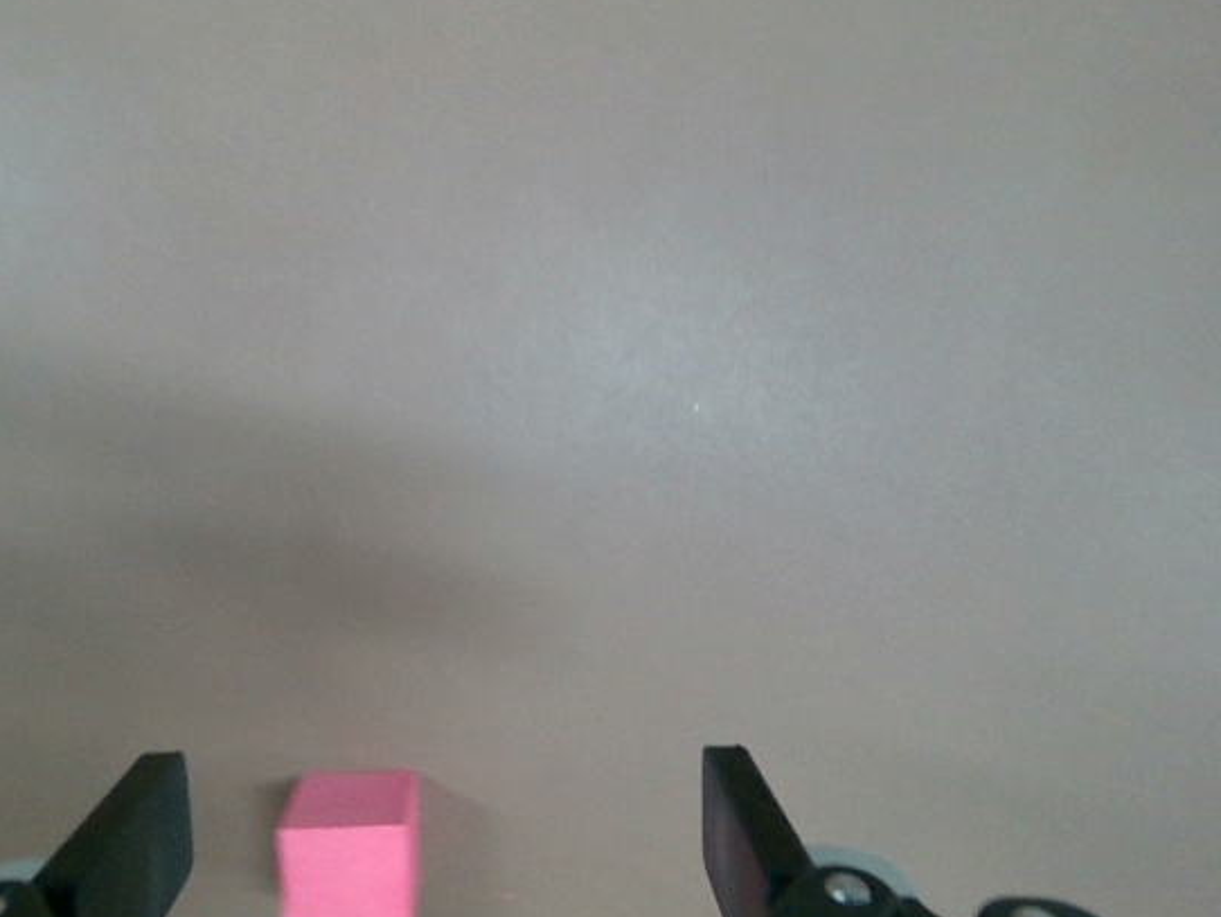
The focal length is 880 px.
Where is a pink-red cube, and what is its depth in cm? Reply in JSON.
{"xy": [348, 837], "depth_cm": 39.8}
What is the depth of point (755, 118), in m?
0.439
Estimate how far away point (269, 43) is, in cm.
43.4
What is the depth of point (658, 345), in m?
0.445
